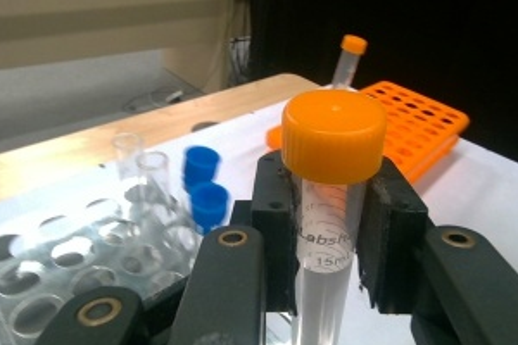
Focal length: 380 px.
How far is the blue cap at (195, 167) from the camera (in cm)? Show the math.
Physical size ≈ 1.3 cm
Endpoints: (183, 166), (214, 170)
Apparent size = √((214 − 183)² + (170 − 166)²) = 31 px
Distance from the camera = focal length × physical size / apparent size = 380 × 1.3 / 31 = 15.9 cm
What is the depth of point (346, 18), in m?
1.249
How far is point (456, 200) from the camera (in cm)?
39.3
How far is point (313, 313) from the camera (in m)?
0.111
